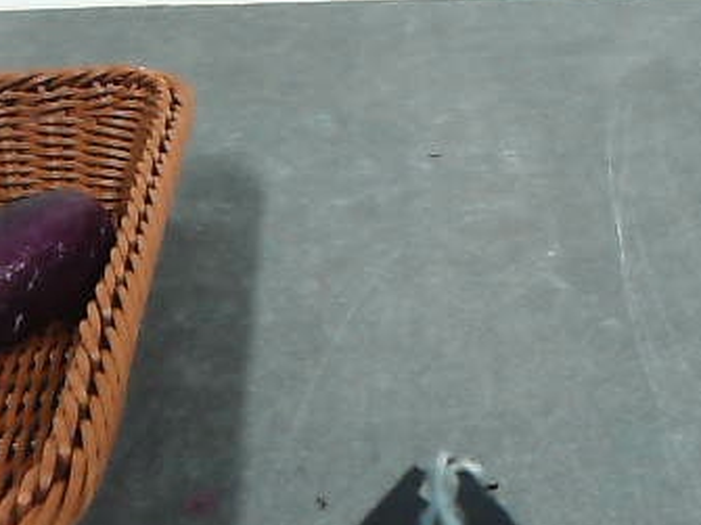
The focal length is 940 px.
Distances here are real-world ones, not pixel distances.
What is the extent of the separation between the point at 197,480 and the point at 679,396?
165 millimetres

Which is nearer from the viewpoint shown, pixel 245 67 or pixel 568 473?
pixel 568 473

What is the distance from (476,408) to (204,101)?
1.014 feet

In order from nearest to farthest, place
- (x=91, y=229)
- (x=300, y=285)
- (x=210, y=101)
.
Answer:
1. (x=91, y=229)
2. (x=300, y=285)
3. (x=210, y=101)

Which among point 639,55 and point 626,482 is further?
point 639,55

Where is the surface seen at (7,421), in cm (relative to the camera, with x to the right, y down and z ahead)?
(-10.9, 5.1, 31.3)

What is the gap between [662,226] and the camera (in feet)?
1.366

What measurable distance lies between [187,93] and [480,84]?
8.75 inches

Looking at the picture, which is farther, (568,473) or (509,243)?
(509,243)

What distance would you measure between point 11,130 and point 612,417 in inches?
10.95

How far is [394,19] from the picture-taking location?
0.679 m

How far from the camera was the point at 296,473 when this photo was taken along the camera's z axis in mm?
300

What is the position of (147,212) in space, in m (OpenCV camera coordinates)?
(-0.066, -0.016, 0.319)

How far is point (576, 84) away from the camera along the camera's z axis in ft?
1.851

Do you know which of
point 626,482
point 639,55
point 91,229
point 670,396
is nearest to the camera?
point 626,482

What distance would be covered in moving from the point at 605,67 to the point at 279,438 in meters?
0.375

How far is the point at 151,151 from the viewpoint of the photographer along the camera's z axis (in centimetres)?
35.8

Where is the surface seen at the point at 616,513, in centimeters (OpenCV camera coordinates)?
(8.0, 7.6, 27.6)

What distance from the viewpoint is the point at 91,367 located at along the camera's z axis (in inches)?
9.74

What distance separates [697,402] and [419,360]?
3.94 inches

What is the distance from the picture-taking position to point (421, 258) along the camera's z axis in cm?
40.7

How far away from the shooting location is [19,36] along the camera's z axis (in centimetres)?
66.8

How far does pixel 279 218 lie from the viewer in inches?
17.39
